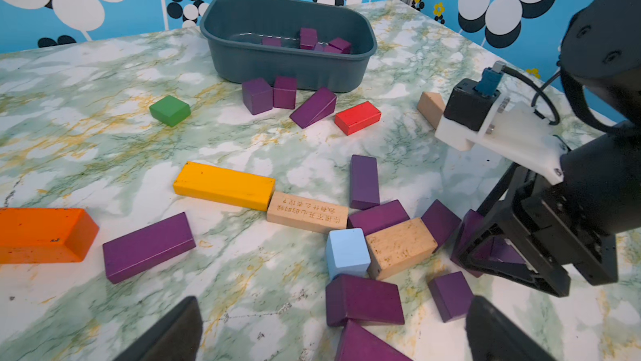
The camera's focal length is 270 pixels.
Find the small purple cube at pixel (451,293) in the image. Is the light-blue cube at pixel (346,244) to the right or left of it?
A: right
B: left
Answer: B
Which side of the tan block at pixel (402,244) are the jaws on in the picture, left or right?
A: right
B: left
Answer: B
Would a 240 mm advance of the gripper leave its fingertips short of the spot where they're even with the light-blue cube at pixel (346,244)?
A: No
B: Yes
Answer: A
